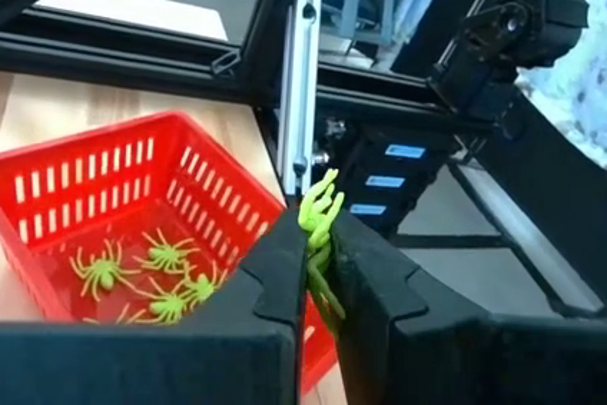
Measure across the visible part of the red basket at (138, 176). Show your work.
Actual size: about 11.3 cm
Edges: (7, 257), (232, 158)
Size in the image = sqrt((232 - 7)^2 + (257 - 158)^2) = 246 px
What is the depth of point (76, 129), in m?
0.311
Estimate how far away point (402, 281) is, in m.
0.069
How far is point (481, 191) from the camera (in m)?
2.033
